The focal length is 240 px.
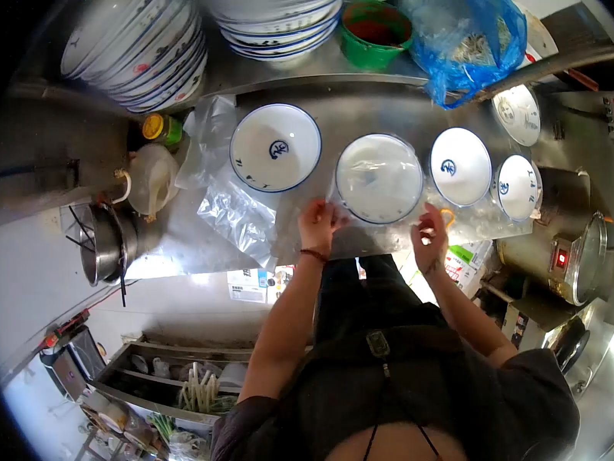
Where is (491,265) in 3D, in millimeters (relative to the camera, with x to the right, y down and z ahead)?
(1375, 249, 1369)

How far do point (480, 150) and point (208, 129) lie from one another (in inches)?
26.86

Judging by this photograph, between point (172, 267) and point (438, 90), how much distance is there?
0.75m

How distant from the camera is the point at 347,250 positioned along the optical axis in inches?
21.83

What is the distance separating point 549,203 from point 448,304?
4.531ft

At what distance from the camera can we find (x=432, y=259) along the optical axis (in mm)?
385

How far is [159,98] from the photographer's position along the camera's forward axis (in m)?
0.30

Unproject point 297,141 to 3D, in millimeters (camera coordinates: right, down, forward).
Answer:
(-23, -188, 476)

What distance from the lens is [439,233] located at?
0.39 m

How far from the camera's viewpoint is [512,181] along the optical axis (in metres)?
0.48

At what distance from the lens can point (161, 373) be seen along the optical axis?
1.33m

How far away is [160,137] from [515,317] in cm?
176.5

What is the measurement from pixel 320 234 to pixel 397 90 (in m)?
0.44

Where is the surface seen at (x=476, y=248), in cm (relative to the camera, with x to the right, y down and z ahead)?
(118.5, 11.0, 134.8)

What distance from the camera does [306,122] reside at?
1.422ft

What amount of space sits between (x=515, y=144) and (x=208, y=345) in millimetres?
2108

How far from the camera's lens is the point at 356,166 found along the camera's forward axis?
43.9 cm

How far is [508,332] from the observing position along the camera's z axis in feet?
3.09
